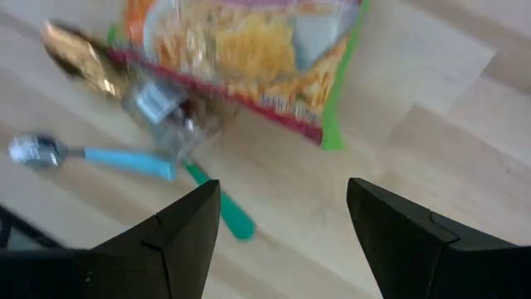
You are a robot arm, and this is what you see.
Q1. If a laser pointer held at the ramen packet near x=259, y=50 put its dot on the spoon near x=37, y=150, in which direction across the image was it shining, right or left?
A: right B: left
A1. B

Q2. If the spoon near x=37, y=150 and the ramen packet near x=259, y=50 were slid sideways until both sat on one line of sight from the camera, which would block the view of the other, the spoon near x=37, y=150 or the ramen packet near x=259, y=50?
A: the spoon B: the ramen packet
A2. B

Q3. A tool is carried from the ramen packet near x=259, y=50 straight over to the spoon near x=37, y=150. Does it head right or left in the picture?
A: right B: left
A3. B

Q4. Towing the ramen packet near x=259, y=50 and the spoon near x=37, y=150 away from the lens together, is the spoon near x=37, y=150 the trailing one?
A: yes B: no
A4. B

